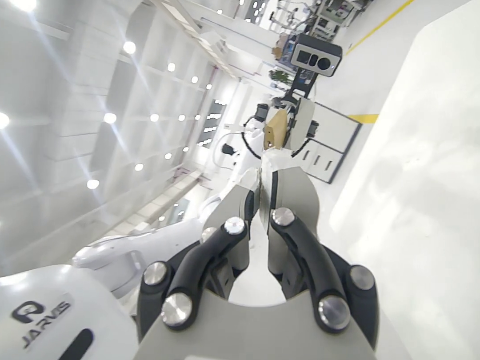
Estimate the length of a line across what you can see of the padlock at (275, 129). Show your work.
Physical span: about 2.5 cm
Opposite edges: (264, 129), (287, 129)
Apparent span = 287 - 264 = 23 px
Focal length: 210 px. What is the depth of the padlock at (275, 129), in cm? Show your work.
Depth = focal length * physical span / apparent span = 210 * 2.5 / 23 = 22.8 cm
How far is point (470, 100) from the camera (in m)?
0.324
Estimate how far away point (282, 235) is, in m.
0.083
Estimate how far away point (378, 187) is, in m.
0.473
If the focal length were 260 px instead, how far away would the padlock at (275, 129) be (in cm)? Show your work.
Depth = focal length * physical span / apparent span = 260 * 2.5 / 23 = 28.3 cm
